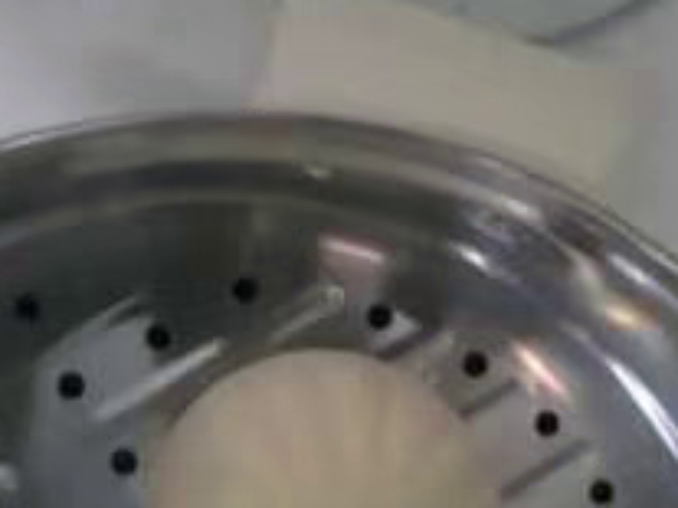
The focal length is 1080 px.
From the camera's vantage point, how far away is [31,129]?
0.418 metres

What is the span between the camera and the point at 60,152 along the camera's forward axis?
0.792ft

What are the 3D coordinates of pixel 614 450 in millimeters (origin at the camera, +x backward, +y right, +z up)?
(-281, 71, -51)

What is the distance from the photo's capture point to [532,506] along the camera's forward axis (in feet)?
0.918

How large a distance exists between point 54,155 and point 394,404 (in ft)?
0.308

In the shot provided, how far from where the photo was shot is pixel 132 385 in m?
0.277

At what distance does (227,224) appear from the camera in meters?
0.277

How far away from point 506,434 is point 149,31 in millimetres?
230

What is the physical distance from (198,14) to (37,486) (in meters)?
0.223

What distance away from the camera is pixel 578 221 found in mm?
265

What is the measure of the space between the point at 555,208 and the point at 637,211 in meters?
0.196

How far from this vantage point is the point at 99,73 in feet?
1.389

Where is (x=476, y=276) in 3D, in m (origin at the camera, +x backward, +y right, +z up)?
(-0.277, 0.035, -0.006)

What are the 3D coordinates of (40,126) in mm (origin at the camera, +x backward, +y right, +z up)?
(-418, -116, 49)

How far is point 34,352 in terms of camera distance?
274 millimetres

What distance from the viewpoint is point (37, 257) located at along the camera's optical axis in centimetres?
27.2
